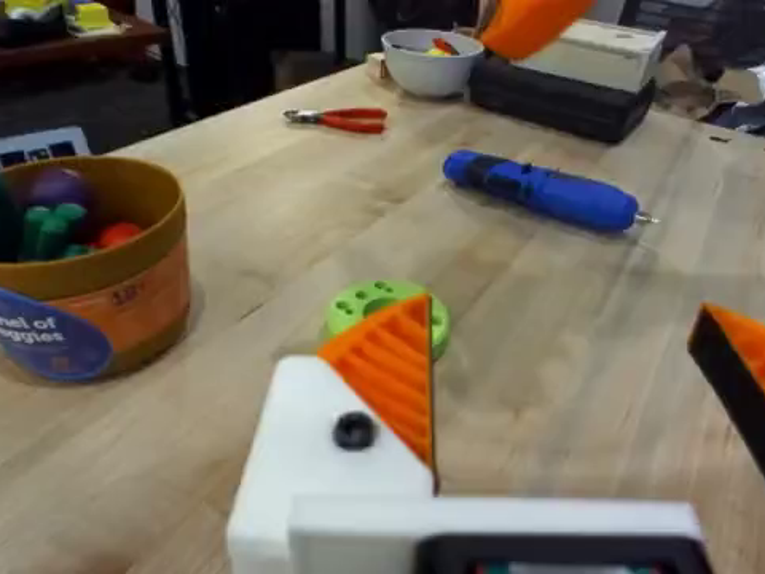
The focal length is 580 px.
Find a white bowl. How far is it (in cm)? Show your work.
Location: (431, 59)
Endpoints: (386, 63), (474, 63)
Size in pixels = 474 - 386 = 88 px
Actual size: about 12.7 cm
Depth = focal length * actual size / size in pixels = 580 * 12.7 / 88 = 83.7 cm
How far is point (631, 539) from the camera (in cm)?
10.0
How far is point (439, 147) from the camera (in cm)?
73.0
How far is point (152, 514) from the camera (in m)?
0.305
